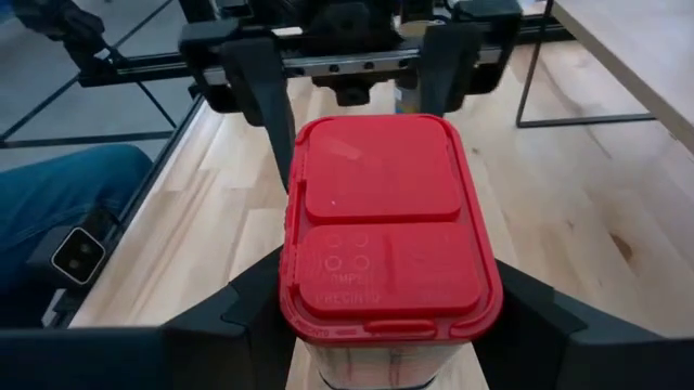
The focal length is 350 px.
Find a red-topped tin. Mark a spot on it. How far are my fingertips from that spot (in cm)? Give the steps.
Where the fingertips would meet: at (382, 256), depth ≈ 10.9 cm
Red-topped tin: at (388, 275), depth ≈ 7.4 cm
Forward = object depth - fingertip depth = 7.4 - 10.9 = -3.5 cm
Right of the fingertips ≈ -0.2 cm
Down from the fingertips ≈ -0.2 cm
Straight-line distance = √(forward² + right² + down²) = √((-3.5)² + (-0.2)² + (-0.2)²) = 3.5 cm
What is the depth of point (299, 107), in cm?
53.1
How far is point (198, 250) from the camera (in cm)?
36.1
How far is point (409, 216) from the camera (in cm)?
8.3
